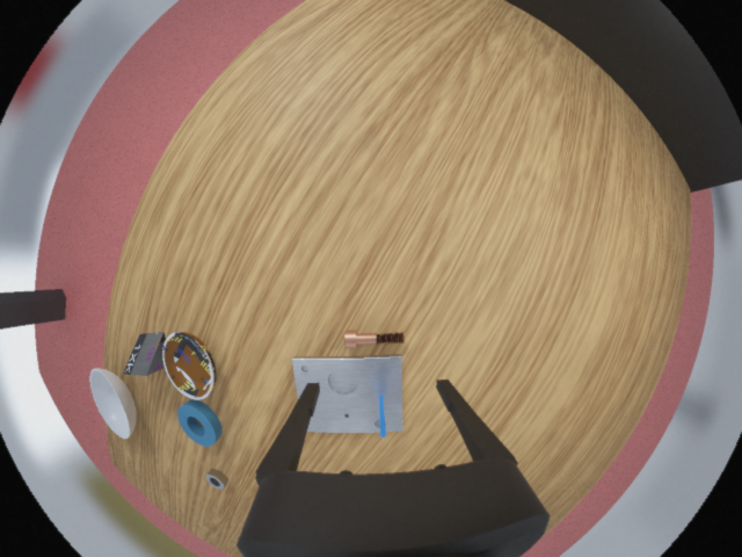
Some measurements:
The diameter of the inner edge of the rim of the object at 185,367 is 8 cm.
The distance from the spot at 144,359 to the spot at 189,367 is 7 cm.
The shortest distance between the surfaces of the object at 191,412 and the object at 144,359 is 6 cm.
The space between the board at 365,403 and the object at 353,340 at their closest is 1 cm.
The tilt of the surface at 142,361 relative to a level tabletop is 49 deg.
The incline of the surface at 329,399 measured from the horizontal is 0 deg.
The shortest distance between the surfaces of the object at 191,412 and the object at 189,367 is 2 cm.
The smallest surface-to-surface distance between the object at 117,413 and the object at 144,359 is 7 cm.
